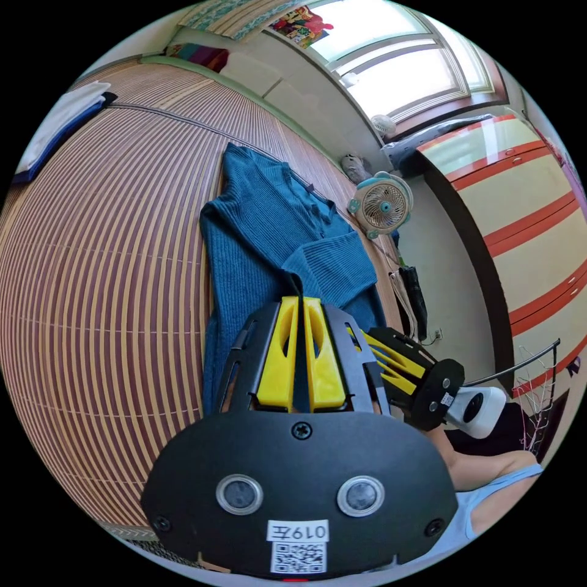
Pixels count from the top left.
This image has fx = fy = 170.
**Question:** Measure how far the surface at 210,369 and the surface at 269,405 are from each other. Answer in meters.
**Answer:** The actual distance between the surface at 210,369 and the surface at 269,405 is close to 0.130 meters.

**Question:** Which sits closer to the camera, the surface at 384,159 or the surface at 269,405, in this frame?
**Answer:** Checking the surface at 384,159 against the surface at 269,405, the one with less depth is the surface at 269,405.

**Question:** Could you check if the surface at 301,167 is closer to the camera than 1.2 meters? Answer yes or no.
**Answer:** yes

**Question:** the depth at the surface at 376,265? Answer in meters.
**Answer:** The photo places the surface at 376,265 at a depth of 0.829 meters.

